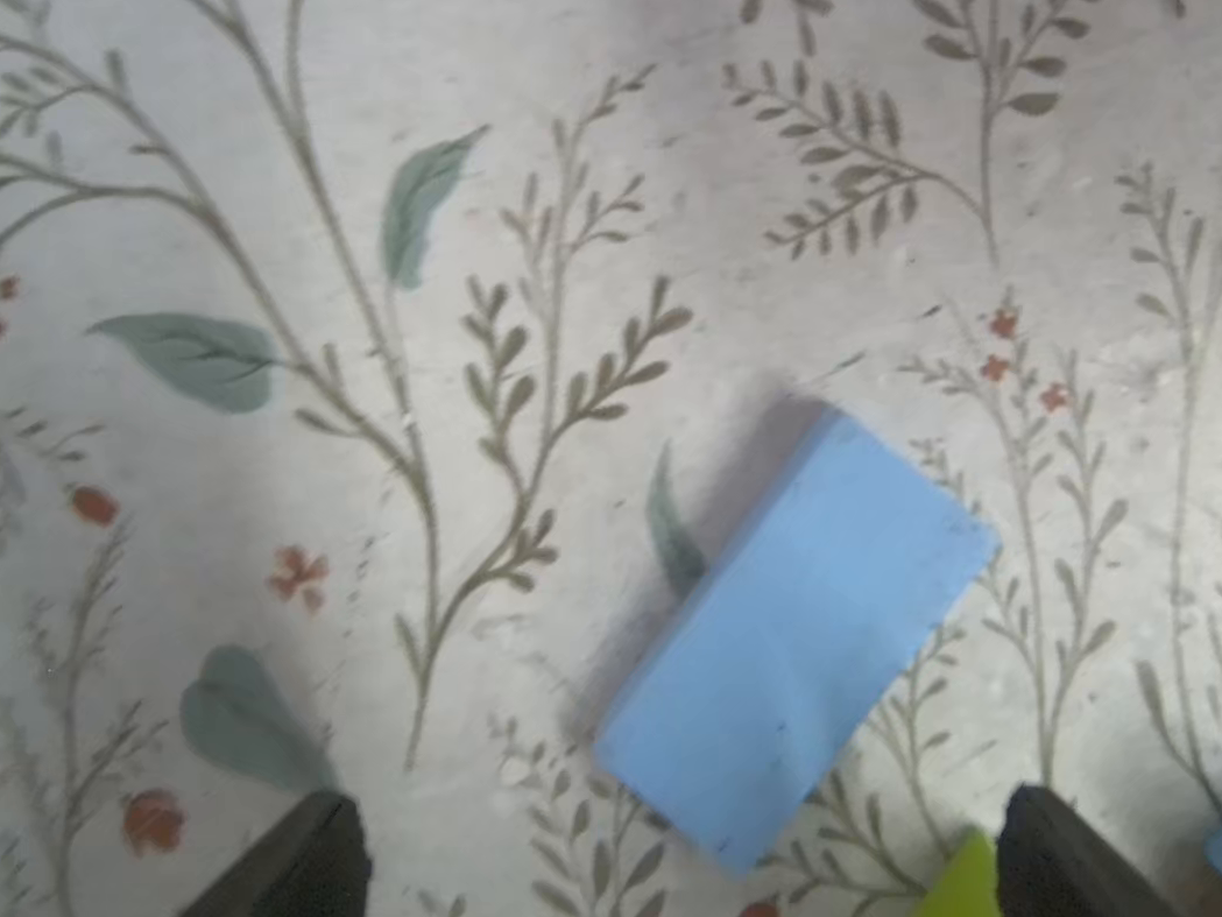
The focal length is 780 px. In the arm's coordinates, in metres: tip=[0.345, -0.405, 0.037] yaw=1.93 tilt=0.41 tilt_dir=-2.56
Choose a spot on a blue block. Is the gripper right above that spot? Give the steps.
Blue block: at (853, 556)
Spot straight below the gripper: (712, 759)
Gap right in the image ≈ 0.019 m
Gap up in the image ≈ 0.028 m
Image right, in the arm's axes = (cos(yaw), sin(yaw)) = (cos(1.93), sin(1.93)) = (-0.352, 0.936)
Image up, in the arm's axes = (-sin(yaw), cos(yaw)) = (-0.936, -0.352)
Move = gap right × image right + gap up × image up = 0.019 × (-0.352, 0.936) + 0.028 × (-0.936, -0.352) = (-0.033, 0.008) m
Goal = tip + move = (0.345, -0.405) + (-0.033, 0.008) = (0.312, -0.397) m
Length of the move = √((-0.033)² + 0.008²) = 0.034 m
Lined up (within 0.02 m)? 0.034 ≥ 0.02, so no
